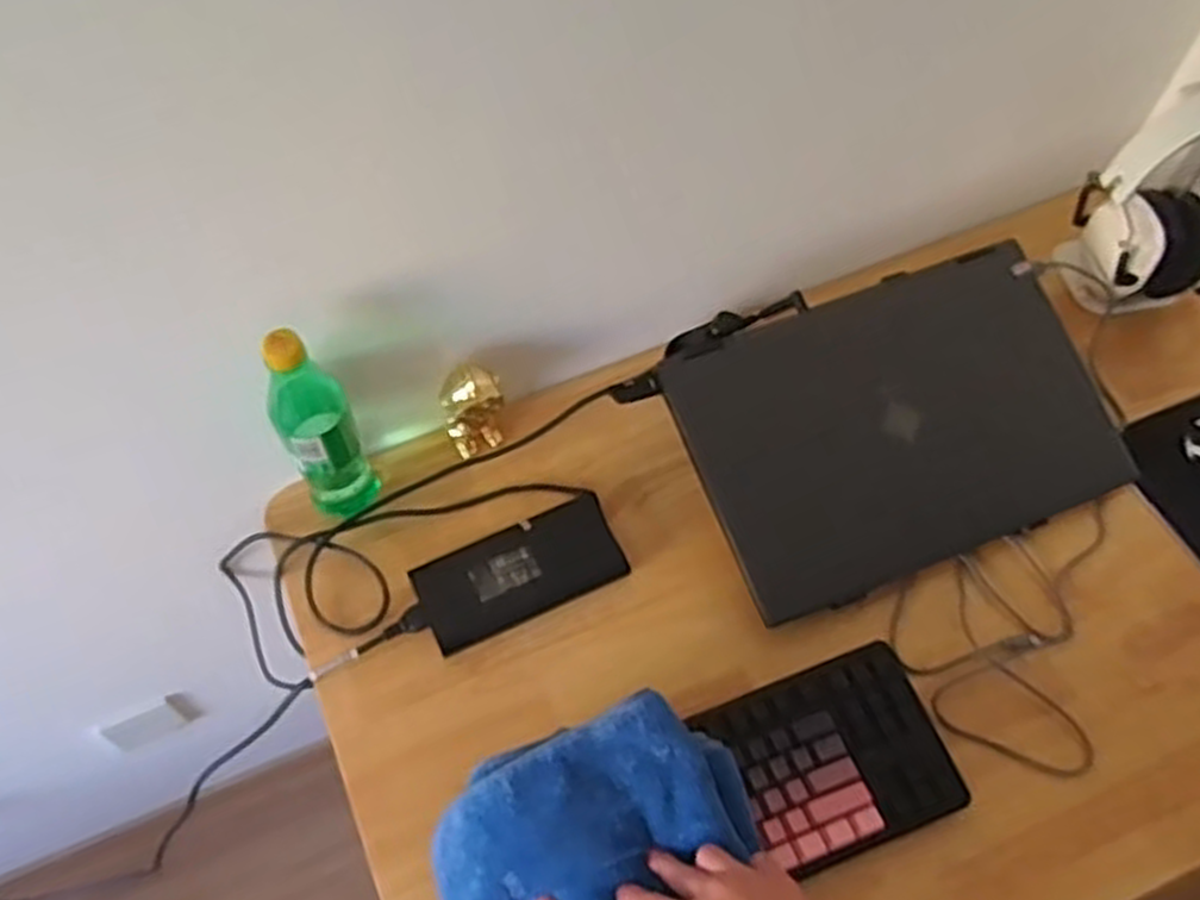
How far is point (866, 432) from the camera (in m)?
0.86
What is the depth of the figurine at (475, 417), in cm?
90.2
